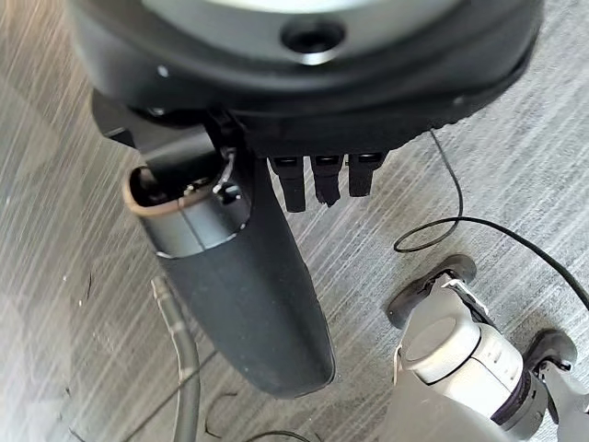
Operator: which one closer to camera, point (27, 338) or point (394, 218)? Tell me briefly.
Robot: Point (394, 218) is closer.
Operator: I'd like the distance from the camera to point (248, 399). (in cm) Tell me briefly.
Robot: About 68.4 cm.
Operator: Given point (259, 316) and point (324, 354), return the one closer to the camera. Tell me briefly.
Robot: Closer: point (259, 316)
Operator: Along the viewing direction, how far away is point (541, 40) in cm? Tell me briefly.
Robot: Its depth is about 46.2 cm.
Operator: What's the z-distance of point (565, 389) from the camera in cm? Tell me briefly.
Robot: That's 43.2 cm.
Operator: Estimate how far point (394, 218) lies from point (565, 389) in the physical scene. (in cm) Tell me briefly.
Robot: It comes to 37.6 cm.
